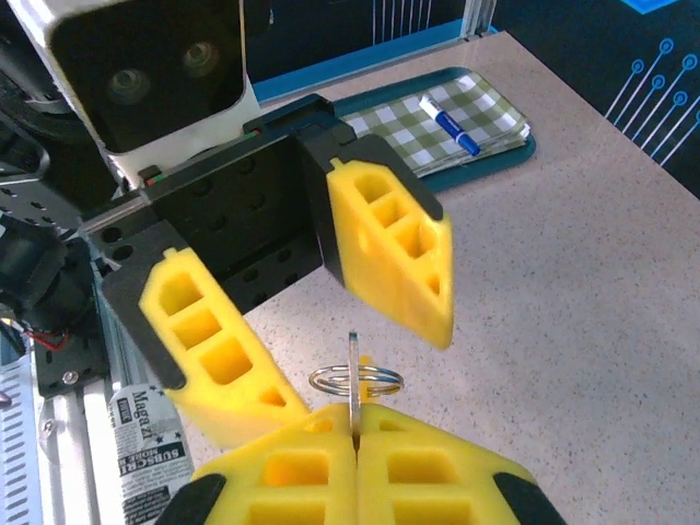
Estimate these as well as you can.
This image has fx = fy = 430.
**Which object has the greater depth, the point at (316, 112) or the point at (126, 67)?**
point at (316, 112)

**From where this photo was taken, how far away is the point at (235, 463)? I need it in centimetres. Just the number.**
6.7

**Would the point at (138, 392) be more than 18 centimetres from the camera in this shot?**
yes

